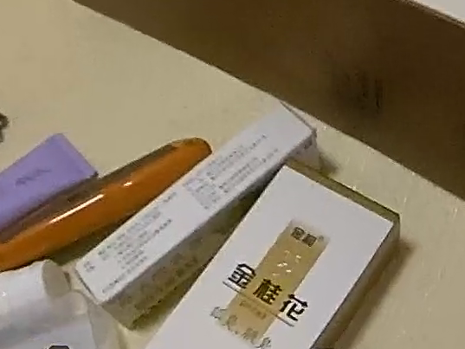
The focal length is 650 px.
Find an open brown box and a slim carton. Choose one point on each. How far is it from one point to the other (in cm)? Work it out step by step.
Open brown box: pixel (367, 65), depth ≈ 26.4 cm
Slim carton: pixel (194, 227), depth ≈ 28.6 cm
Difference in the image plane ≈ 10.1 cm
Depth difference = 28.6 − 26.4 = 2.2 cm
Distance = √(difference in the image plane² + depth difference²) = √(10.1² + 2.2²) = 10.3 cm
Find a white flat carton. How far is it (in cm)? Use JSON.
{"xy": [259, 330], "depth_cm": 25.9}
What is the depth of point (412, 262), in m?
0.291
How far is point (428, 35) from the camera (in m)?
0.219
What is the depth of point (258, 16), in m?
0.292
